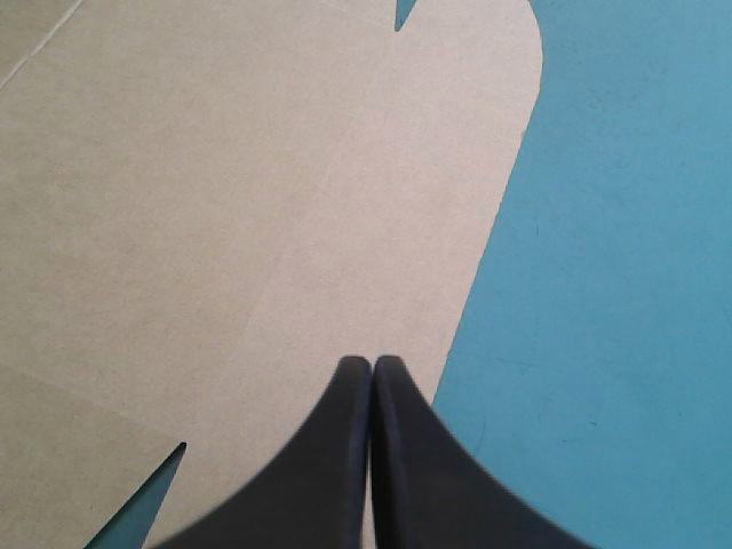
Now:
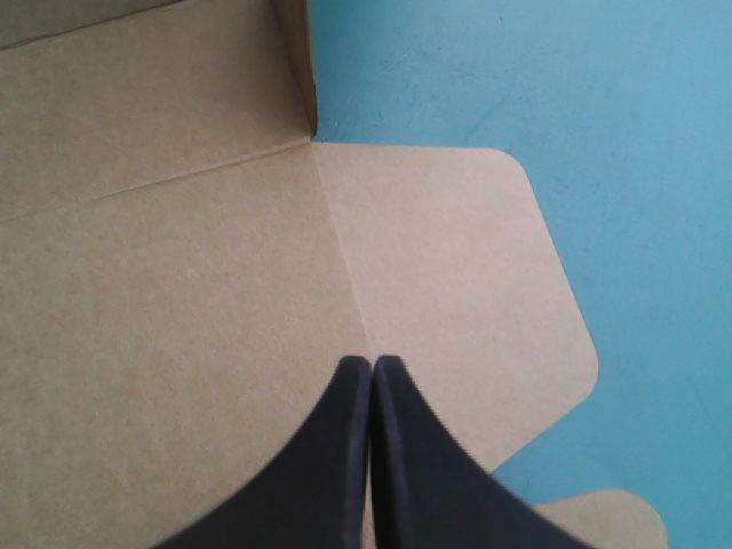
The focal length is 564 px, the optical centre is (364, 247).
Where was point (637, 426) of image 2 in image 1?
[660, 347]
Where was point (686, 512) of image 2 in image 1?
[707, 433]
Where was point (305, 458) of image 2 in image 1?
on the gripper
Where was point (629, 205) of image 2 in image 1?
[663, 119]
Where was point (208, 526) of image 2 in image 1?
on the gripper
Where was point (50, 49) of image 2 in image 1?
out of view
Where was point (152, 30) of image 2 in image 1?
out of view
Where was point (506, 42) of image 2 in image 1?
out of view
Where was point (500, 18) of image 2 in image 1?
out of view
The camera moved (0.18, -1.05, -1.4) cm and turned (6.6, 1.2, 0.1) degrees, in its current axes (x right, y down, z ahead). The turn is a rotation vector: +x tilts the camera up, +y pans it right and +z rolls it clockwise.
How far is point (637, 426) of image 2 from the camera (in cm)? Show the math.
In image 1: (660, 347)
Lens distortion: small
With the camera's turn undone = (660, 347) rotated by (-6.6, -1.2, -0.1) degrees = (653, 414)
Shift in x = 653 − 637 = 16 px
Pixels from centre = 653 − 364 = 289 px
Depth = (focal length × move right − pixels from centre × move ahead) ÷ shift = (564 × 0.18 − 289 × (-1.4)) ÷ 16 = (101.52 − (-404.6)) ÷ 16 = 506.12 ÷ 16 = 31.6 cm
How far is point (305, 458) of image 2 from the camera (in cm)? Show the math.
In image 1: it moves with the camera, so can't triangulate
Depth ≈ 8.0 cm
